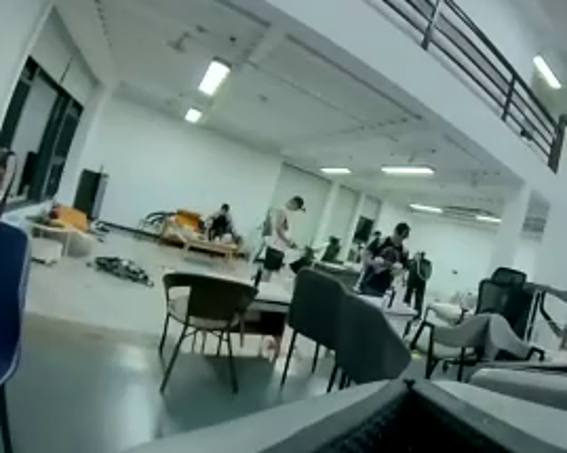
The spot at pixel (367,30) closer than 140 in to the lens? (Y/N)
Y

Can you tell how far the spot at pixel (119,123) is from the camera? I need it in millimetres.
6316 mm

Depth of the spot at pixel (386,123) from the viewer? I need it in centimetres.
420.3 cm

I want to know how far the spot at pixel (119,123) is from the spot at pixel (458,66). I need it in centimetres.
611.2 cm

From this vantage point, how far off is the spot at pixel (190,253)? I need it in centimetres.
716.4 cm

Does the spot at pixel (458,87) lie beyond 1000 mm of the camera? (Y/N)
Y

